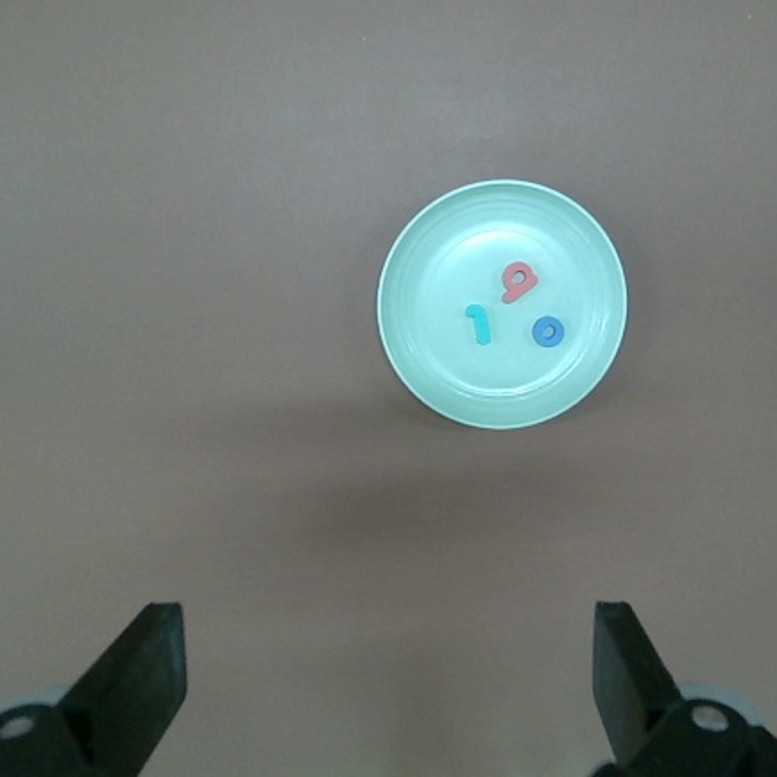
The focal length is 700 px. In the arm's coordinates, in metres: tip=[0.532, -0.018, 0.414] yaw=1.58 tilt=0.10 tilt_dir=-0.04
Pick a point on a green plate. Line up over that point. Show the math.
Green plate: pixel (498, 351)
Going straight down, the gripper lands at: (425, 337)
Error right in the image ≈ 0.060 m
Error up in the image ≈ -0.015 m
Image right, in the arm's axes = (cos(yaw), sin(yaw)) = (cos(1.58), sin(1.58)) = (-0.009, 1.000)
Image up, in the arm's axes = (-sin(yaw), cos(yaw)) = (-1.000, -0.009)
Move = error right · image right + error up · image up = 0.060 · (-0.009, 1.000) + (-0.015) · (-1.000, -0.009) = (0.014, 0.060) m
Target = tip + move = (0.532, -0.018) + (0.014, 0.060) = (0.546, 0.042) m
Distance to move = √(0.014² + 0.060²) = 0.062 m
Lined up before moving (within 0.02 m)? 0.062 ≥ 0.02, so no
